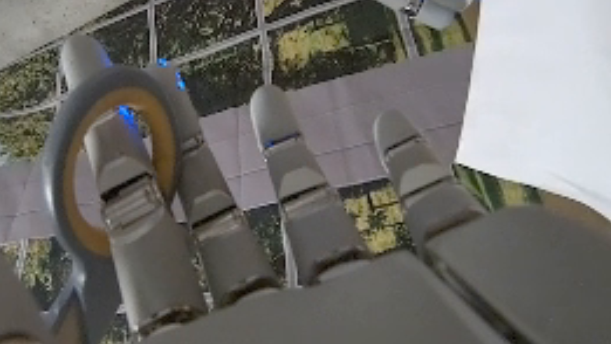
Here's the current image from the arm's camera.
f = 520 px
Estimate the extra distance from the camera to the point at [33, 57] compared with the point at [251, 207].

0.236 meters

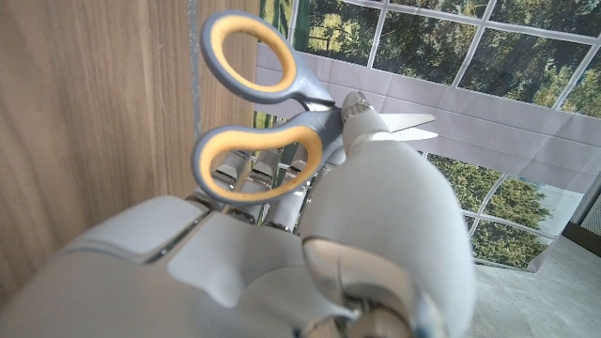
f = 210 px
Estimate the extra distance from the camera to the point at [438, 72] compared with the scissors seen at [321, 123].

0.361 meters

